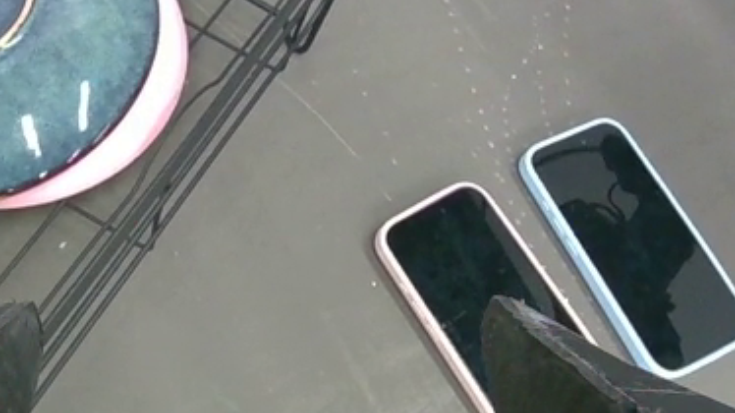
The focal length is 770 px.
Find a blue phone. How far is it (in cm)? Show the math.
Location: (673, 307)
Endpoints: (565, 133), (709, 363)
Apparent span = √((709 − 565)² + (363 − 133)²) = 271 px
Physical span ≈ 15.3 cm
Depth = focal length × physical span / apparent span = 770 × 15.3 / 271 = 43.5 cm
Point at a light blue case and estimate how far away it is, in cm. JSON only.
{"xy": [533, 185], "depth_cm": 45.2}
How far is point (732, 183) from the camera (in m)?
0.479
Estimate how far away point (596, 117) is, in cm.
48.6
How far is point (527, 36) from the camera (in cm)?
50.5
